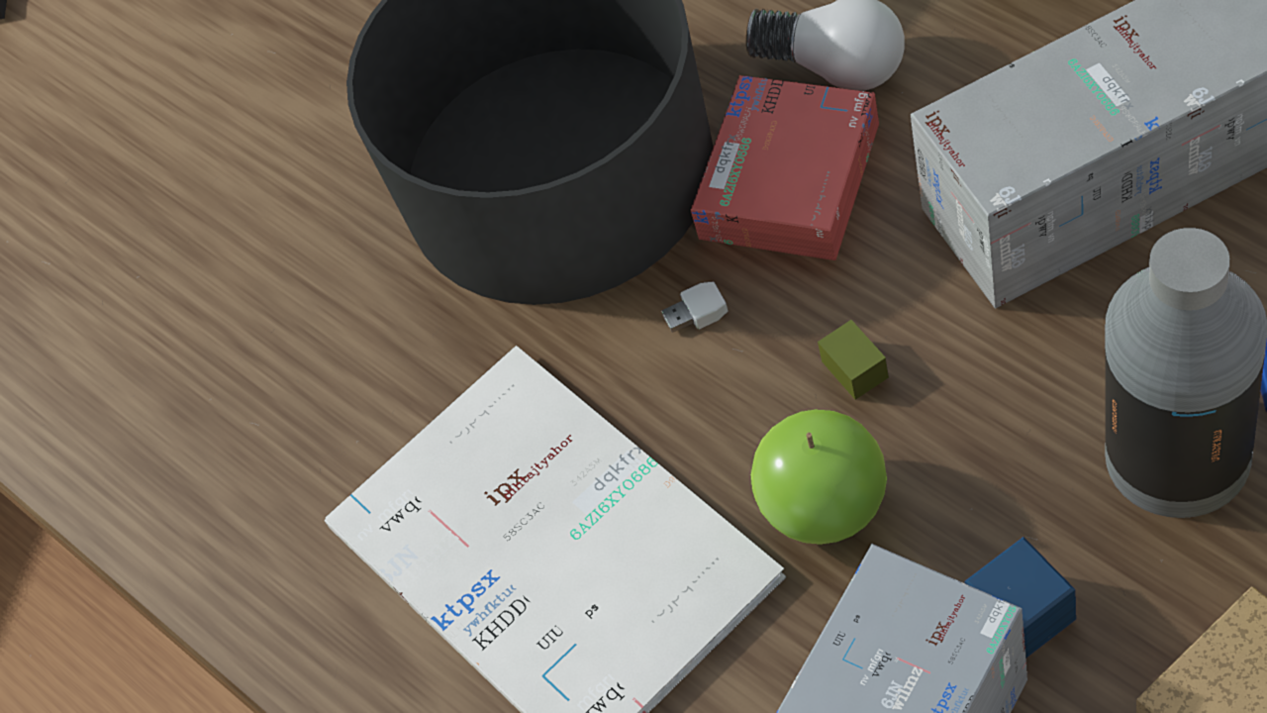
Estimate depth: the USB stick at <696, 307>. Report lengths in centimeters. 102.4 cm
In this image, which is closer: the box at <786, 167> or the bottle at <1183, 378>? the bottle
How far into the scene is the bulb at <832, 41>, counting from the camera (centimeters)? 105.4 cm
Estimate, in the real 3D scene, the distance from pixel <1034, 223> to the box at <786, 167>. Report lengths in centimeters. 13.6 cm
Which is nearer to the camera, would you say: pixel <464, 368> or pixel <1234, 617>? pixel <1234, 617>
